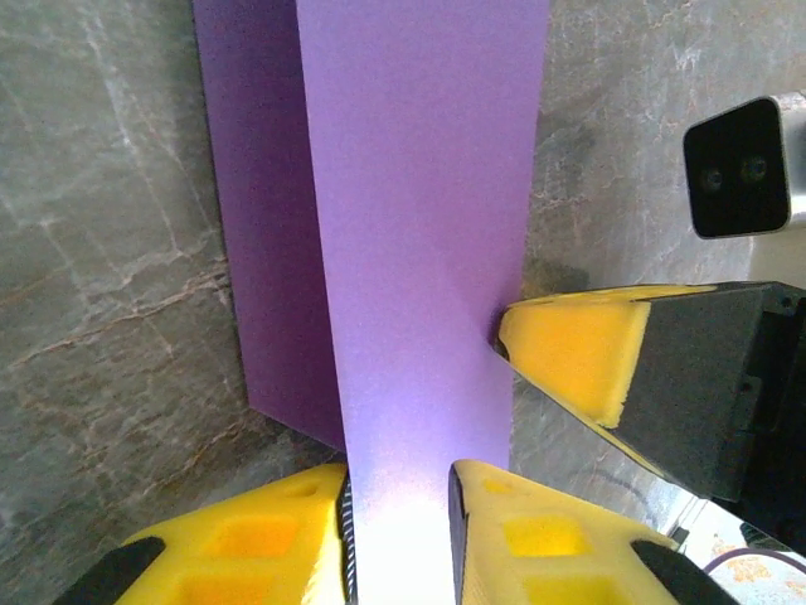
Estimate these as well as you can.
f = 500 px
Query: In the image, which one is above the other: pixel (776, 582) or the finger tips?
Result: the finger tips
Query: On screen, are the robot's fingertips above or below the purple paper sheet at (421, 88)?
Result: below
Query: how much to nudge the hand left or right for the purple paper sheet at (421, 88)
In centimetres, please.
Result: right by 0.3
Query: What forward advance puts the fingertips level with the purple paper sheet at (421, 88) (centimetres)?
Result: 3.8
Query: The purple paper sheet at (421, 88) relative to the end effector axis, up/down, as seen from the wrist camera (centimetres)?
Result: up by 6.8
